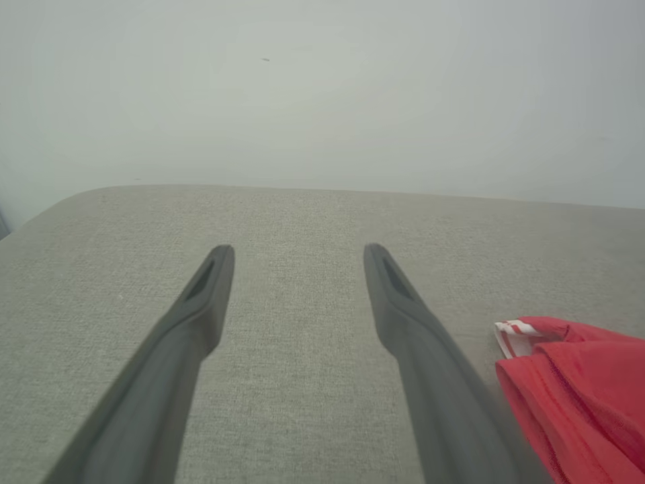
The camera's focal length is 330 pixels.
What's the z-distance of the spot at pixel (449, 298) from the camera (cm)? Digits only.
28.7

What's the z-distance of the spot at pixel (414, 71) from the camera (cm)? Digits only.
55.4

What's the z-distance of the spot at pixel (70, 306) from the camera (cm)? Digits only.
25.7

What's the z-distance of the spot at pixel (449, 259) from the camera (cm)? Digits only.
33.4

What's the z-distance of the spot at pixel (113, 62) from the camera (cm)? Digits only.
53.7

